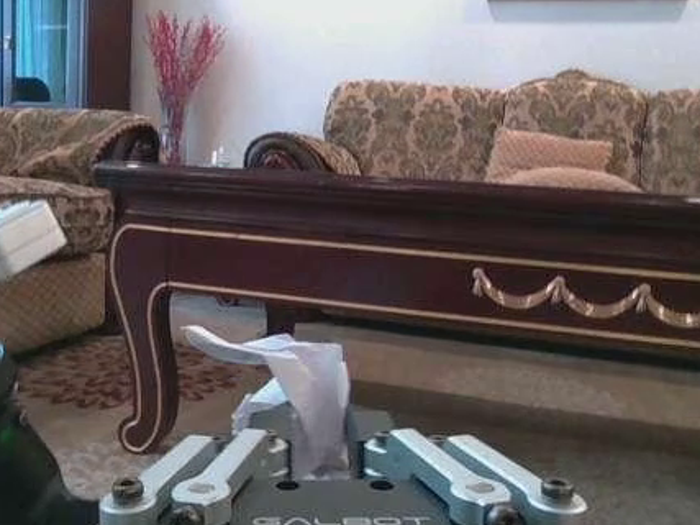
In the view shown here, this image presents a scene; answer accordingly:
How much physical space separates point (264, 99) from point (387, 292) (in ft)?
8.017

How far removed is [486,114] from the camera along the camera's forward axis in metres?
2.753

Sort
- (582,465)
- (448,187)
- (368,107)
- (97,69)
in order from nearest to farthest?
(448,187) < (582,465) < (368,107) < (97,69)

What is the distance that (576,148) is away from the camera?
8.570ft

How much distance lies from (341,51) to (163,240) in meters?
2.310

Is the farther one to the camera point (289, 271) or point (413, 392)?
point (413, 392)

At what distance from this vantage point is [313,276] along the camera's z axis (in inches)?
40.21

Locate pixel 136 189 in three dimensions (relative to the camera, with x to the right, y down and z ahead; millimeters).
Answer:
(-357, -122, 1050)

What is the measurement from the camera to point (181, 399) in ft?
4.649

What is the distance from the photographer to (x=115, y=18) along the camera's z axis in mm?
3188

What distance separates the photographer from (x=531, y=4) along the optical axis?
116.32 inches

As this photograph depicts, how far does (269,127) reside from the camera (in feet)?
10.506

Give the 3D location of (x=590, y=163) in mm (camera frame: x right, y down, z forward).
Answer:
(921, -381, 2578)

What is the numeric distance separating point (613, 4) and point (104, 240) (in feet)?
7.871

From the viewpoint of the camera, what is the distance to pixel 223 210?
1.033 metres

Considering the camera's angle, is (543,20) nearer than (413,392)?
No

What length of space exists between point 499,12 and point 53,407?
256.6 cm

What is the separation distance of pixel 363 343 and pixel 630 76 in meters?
1.779

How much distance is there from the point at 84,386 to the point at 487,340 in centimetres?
130.2

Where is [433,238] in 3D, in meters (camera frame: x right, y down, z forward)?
(0.122, -0.035, 0.973)

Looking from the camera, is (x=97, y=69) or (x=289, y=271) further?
(x=97, y=69)

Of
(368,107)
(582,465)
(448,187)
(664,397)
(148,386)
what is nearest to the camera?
(448,187)

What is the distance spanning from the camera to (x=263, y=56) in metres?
3.218
